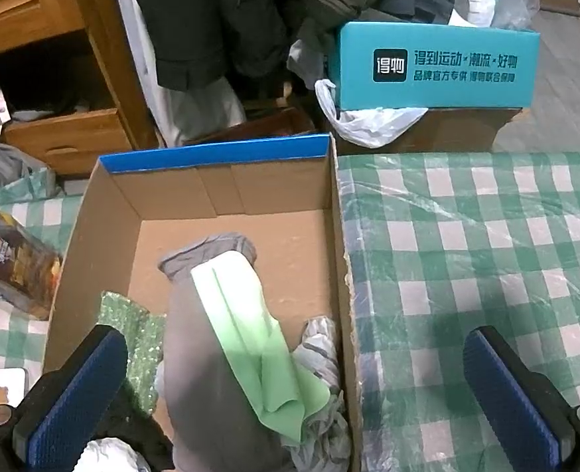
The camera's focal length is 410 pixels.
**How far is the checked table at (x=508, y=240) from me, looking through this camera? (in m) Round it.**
0.41 metres

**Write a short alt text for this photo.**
An open cardboard box of assorted cloths sits on a green and white checked tablecloth, with gripper fingers at the photo's lower edges.

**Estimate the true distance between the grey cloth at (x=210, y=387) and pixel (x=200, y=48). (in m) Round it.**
0.48 metres

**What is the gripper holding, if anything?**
Nothing, it's open

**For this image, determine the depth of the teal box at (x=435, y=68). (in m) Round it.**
0.55 metres

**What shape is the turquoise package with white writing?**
It is a rectangular box.

